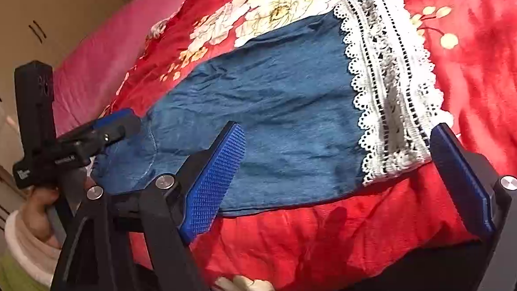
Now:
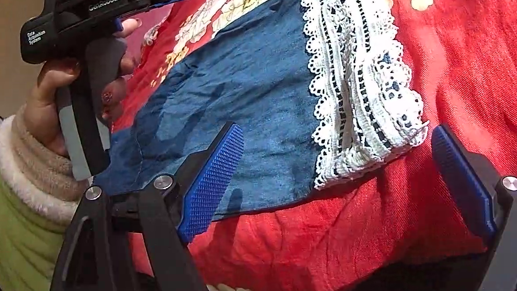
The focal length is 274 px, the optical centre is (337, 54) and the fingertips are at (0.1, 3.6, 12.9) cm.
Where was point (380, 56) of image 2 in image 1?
[425, 83]
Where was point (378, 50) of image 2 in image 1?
[420, 78]
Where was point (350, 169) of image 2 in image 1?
[398, 168]
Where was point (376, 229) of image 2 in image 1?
[412, 218]
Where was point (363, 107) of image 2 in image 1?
[413, 121]
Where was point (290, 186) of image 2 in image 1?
[333, 184]
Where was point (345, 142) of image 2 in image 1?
[391, 148]
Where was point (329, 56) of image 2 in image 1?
[371, 77]
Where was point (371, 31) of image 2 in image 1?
[411, 62]
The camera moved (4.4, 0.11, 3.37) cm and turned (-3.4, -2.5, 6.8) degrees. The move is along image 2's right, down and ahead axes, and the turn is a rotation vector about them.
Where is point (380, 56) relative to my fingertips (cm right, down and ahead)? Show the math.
Same point in image 1: (425, 83)
Lens distortion: small
With the camera's turn undone = (425, 83) rotated by (3.4, 2.5, -6.8) degrees = (440, 56)
Parallax in x = 440 − 380 = 60 px
Pixels from centre = 440 − 337 = 103 px
Depth = (focal length × move right − pixels from centre × move ahead) / parallax = (274 × 4.4 − 103 × 3.37) / 60 = (1205.6 − 347.11) / 60 = 858.49 / 60 = 14.3 cm
Right of the camera = (x − centre x) × depth / focal length = (380 − 337) × 14.3 / 274 = 2.2 cm
Down from the camera = (y − centre y) × depth / focal length = (56 − 54) × 14.3 / 274 = 0.1 cm
Offset = (right, down, depth) − fingertips = (2.2, 0.1, 14.3) − (0.1, 3.6, 12.9) = (2.1, -3.5, 1.4) cm
Is that point where the fingertips would close? no
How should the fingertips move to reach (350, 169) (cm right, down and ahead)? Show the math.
Same point in image 1: (398, 168)
Lens distortion: too large to triangulate
Depth ≈ 12.0 cm
Right of the camera ≈ 0.6 cm
Down from the camera ≈ 5.4 cm
Offset = (right, down, depth) − fingertips = (0.6, 5.4, 12.0) − (0.1, 3.6, 12.9) = (0.5, 1.8, -0.9) cm
Is that point where the fingertips would close? maybe
